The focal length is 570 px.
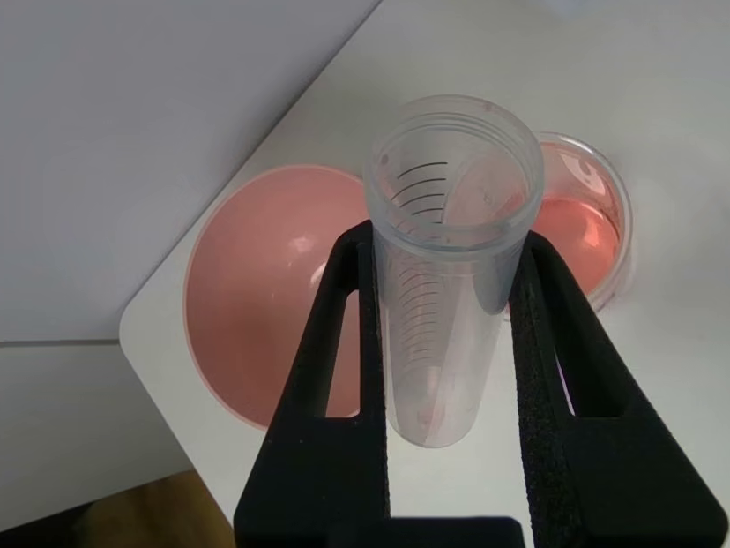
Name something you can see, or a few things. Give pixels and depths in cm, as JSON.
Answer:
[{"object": "red tube", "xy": [443, 274], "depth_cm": 10.5}]

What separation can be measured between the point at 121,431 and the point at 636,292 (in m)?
0.590

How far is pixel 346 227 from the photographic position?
0.367m

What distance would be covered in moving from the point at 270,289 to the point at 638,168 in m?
0.239

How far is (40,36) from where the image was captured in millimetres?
270

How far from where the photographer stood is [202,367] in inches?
13.27

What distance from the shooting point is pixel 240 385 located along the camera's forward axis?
0.345m

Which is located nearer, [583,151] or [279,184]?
[583,151]

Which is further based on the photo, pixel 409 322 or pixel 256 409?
pixel 256 409

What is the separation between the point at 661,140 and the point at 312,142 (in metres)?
0.227

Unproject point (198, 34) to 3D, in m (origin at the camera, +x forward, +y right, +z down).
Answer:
(0.323, -0.094, -0.135)

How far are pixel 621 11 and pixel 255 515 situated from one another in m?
0.356

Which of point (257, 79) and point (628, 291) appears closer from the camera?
point (628, 291)

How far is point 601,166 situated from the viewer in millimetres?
225

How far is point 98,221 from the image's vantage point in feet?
1.244

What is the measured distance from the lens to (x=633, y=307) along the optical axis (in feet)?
1.024

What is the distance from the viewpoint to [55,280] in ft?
1.287

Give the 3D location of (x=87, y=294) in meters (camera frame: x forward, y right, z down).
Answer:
(0.425, -0.202, 0.015)
